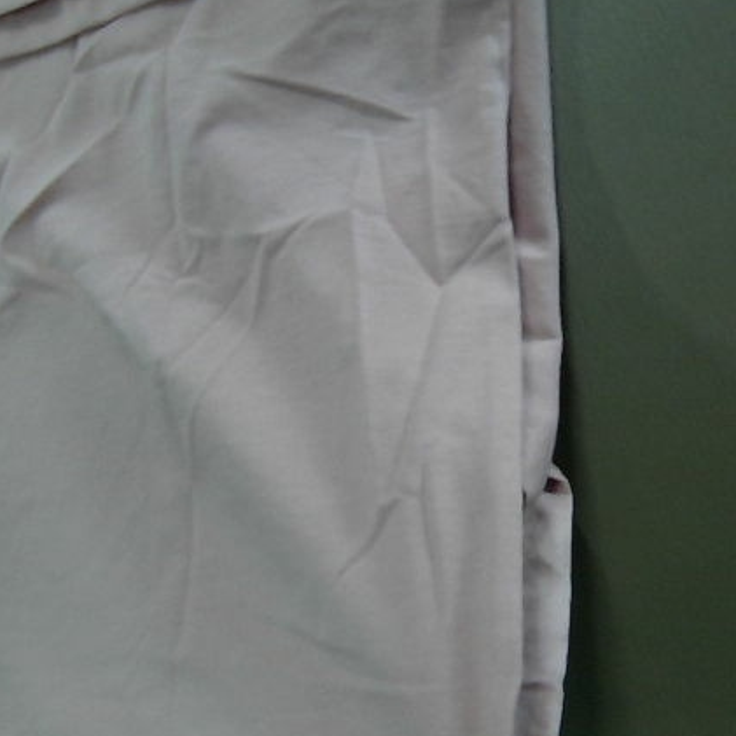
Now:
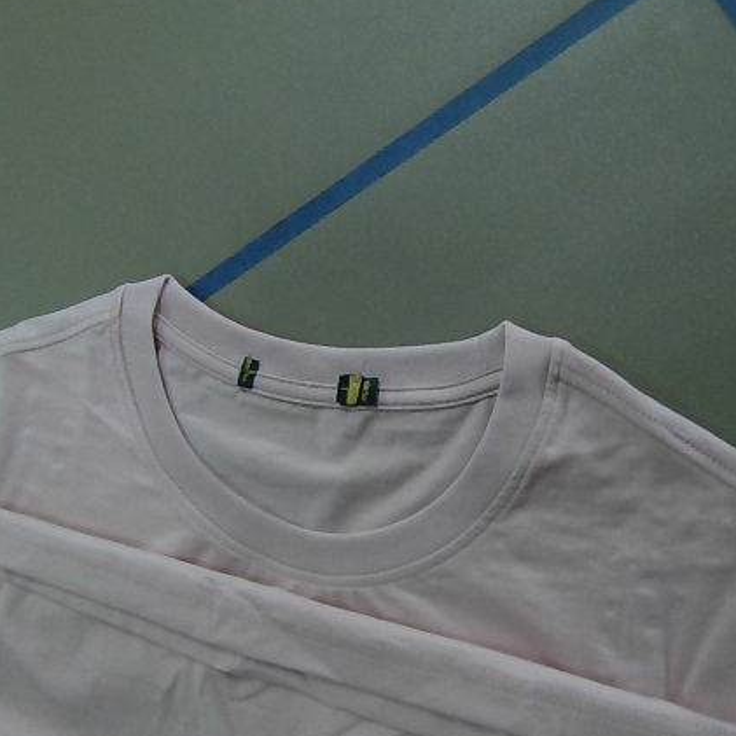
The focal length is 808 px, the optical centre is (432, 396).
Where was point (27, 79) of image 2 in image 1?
out of view
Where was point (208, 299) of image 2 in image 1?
out of view
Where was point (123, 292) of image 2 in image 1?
out of view
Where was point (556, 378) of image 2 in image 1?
out of view
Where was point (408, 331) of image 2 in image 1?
out of view
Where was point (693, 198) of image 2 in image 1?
out of view
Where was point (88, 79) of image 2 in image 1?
out of view
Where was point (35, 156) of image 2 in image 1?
out of view
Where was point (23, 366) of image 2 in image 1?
out of view
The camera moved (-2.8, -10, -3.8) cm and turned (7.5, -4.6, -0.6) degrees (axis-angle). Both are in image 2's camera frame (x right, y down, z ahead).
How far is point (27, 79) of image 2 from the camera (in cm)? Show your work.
Match in image 1: out of view, so can't triangulate
Depth ≈ 38.4 cm
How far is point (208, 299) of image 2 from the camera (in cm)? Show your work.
Match in image 1: out of view, so can't triangulate
Depth ≈ 34.0 cm
